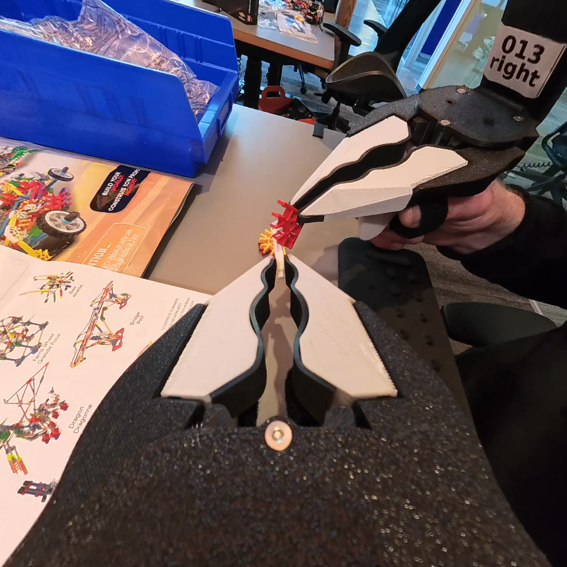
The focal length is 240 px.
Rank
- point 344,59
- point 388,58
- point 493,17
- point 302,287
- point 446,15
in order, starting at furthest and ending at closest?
point 446,15 → point 493,17 → point 388,58 → point 344,59 → point 302,287

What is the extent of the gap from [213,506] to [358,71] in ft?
1.57

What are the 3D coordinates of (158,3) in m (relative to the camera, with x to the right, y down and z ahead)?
(-0.157, -0.353, 0.299)

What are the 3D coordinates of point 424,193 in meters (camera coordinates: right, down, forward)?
(0.080, -0.051, 0.135)

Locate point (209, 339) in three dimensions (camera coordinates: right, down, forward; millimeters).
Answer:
(-25, 19, 79)

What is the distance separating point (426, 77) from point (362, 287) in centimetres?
446.4

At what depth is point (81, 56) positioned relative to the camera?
18.7cm

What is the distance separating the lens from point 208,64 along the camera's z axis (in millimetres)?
340

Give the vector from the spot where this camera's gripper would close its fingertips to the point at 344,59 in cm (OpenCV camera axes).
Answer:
(35.6, -128.7, 123.2)

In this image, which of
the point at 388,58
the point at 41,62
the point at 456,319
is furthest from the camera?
the point at 388,58

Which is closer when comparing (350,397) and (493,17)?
(350,397)

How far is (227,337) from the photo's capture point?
0.08m

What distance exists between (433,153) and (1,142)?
398mm

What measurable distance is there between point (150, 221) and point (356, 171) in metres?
0.18

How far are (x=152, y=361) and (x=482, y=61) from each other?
198.19 inches

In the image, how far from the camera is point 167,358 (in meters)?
0.07

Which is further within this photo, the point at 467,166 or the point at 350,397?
the point at 467,166

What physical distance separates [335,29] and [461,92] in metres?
1.68

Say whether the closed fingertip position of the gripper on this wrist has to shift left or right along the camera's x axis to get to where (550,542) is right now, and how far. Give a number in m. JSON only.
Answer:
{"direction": "right", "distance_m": 0.164}

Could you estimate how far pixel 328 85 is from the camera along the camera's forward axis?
1.138 ft

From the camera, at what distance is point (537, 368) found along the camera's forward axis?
0.664 feet

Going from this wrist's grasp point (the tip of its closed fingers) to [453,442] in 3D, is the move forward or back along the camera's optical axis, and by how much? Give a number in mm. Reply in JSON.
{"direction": "back", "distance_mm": 98}

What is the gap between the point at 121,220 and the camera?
213 mm

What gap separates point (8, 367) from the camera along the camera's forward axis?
139 mm

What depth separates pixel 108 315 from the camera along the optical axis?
0.16 meters

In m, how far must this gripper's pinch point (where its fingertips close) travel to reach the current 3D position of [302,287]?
0.05

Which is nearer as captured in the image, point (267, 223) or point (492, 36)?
point (267, 223)
